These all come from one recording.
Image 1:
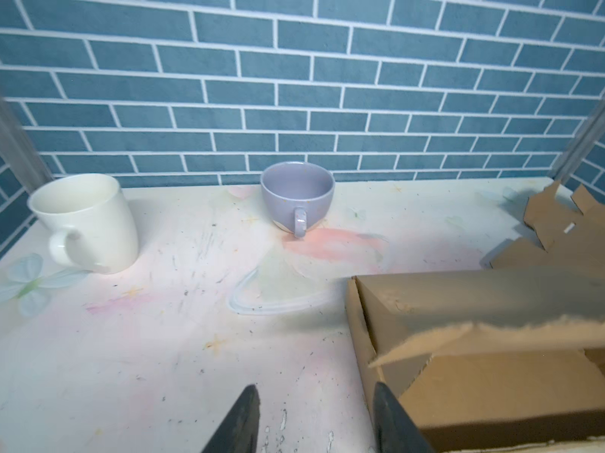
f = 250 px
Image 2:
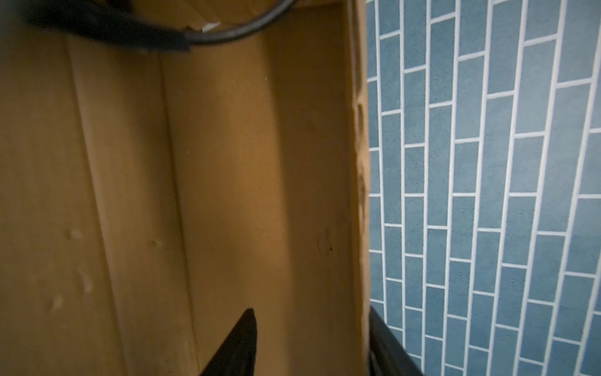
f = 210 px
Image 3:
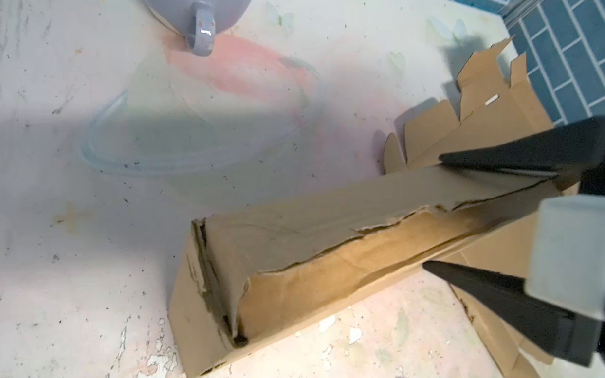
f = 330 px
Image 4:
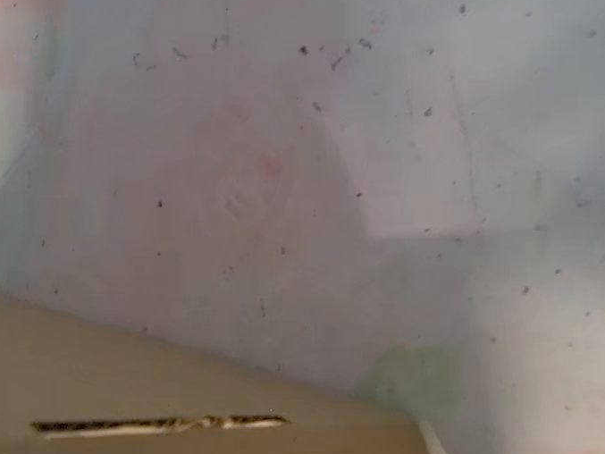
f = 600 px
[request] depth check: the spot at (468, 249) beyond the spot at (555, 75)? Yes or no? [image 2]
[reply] Yes
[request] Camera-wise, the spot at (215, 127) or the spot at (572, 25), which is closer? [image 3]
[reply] The spot at (215, 127)
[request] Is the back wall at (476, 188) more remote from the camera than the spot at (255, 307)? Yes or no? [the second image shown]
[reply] Yes
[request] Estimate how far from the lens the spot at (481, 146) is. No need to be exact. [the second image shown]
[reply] Approximately 369 mm
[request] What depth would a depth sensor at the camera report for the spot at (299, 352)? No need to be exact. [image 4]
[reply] Approximately 213 mm
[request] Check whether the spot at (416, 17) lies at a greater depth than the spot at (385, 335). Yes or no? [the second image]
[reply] Yes
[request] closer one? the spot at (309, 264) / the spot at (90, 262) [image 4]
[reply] The spot at (309, 264)
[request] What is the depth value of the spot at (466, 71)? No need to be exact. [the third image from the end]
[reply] Approximately 354 mm
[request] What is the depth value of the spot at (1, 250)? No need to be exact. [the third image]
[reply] Approximately 226 mm
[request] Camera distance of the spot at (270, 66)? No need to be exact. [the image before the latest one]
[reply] Approximately 392 mm
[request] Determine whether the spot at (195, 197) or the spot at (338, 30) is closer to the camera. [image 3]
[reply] The spot at (195, 197)
